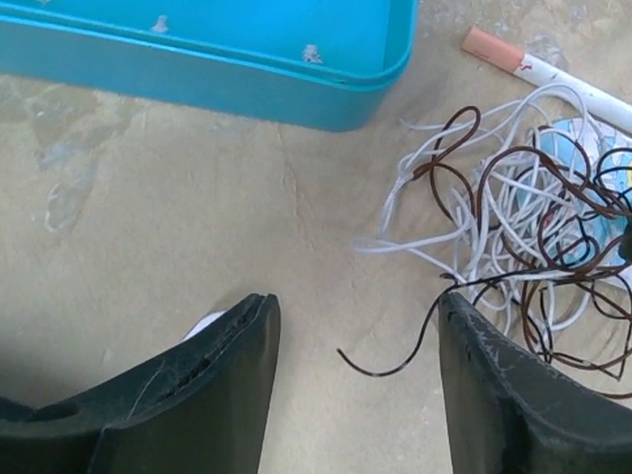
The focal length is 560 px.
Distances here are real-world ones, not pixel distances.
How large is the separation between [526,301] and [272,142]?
5.50 inches

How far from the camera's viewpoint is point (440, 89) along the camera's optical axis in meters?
0.27

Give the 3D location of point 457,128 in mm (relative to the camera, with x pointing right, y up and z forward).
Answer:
(69, 53, 267)

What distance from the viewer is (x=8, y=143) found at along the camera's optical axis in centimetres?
24.4

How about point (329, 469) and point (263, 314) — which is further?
point (329, 469)

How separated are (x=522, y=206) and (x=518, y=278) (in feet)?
0.12

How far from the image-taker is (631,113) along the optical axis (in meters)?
0.27

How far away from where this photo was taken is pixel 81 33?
0.20 metres

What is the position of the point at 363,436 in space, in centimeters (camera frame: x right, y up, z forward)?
(2.1, -8.6, 24.7)

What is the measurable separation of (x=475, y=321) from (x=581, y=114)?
20.6 centimetres

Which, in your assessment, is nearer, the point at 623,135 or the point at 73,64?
the point at 73,64

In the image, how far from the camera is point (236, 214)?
252 millimetres

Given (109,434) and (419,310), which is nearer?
(109,434)

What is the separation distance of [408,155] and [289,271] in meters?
0.08

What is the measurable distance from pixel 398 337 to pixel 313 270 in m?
0.05

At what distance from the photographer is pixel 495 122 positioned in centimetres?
27.2

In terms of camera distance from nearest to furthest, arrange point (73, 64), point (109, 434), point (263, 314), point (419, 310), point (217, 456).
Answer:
point (109, 434)
point (217, 456)
point (263, 314)
point (73, 64)
point (419, 310)

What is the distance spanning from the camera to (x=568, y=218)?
0.26 m

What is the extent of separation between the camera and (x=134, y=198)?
0.25m

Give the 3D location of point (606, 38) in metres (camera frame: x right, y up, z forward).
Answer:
(0.159, 0.109, 0.286)

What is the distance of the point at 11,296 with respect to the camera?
23.8cm

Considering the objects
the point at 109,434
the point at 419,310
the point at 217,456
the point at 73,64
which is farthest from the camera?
the point at 419,310
